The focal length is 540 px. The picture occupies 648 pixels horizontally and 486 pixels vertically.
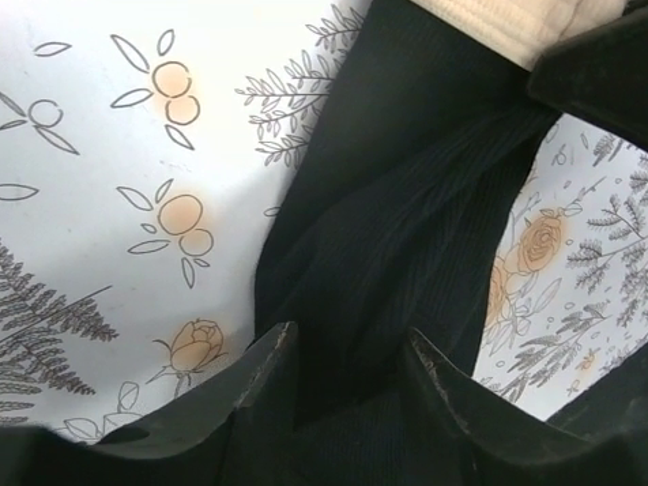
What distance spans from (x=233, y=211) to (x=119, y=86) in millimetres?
46

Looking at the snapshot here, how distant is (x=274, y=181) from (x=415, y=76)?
0.052 meters

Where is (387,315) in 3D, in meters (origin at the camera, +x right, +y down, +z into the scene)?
(0.019, 0.022, 0.159)

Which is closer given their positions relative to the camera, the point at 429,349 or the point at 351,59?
the point at 429,349

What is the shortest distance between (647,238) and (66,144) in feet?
0.889

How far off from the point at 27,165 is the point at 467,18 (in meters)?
0.115

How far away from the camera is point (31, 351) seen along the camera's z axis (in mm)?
149

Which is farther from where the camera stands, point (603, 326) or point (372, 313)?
point (603, 326)

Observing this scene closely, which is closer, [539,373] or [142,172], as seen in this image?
[142,172]

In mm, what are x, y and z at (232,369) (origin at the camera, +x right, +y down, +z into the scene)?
(-18, 25, 107)

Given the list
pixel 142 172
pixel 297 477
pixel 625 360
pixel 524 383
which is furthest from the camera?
pixel 625 360

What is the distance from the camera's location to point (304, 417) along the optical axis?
168 millimetres

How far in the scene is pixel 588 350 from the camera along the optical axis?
28.1 cm

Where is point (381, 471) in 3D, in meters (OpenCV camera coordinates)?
(0.020, 0.081, 0.183)

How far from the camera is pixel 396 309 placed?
15.9 cm

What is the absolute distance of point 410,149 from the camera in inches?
6.18

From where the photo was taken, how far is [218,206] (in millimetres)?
160

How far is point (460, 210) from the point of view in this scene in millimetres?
164

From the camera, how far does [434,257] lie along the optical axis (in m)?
0.162

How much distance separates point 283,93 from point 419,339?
0.081 m

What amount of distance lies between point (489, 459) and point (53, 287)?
0.128 metres

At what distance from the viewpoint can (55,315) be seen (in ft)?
0.488

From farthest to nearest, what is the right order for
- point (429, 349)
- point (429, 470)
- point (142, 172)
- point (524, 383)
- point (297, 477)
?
point (524, 383) > point (297, 477) > point (142, 172) > point (429, 349) > point (429, 470)
